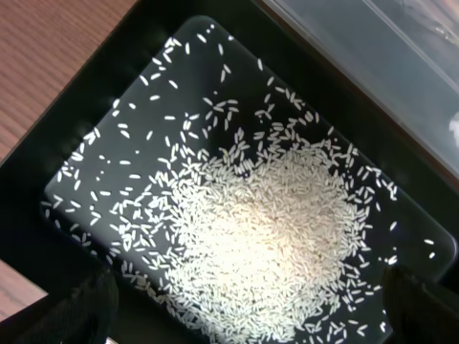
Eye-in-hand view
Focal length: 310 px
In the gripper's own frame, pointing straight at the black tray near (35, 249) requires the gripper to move down.
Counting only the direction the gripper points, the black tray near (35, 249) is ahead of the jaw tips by 7.3 centimetres.
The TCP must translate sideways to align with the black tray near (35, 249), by 12.5 centimetres to the left.
